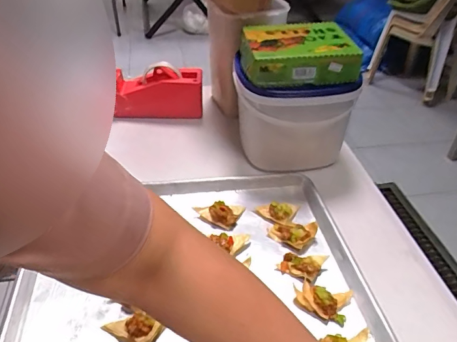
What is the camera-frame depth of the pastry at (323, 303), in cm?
53.0
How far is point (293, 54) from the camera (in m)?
0.672
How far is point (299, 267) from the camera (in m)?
0.572
